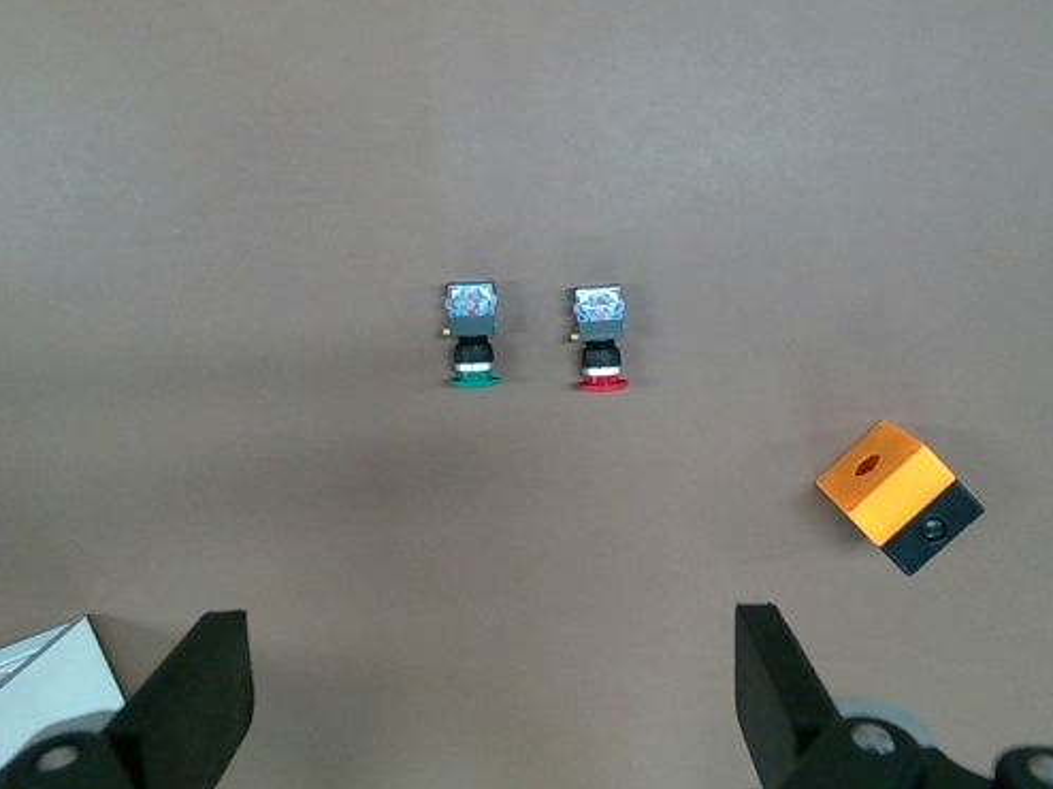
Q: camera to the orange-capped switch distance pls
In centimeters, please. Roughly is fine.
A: 57 centimeters
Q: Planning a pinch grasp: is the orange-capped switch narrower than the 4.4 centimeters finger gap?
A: nope
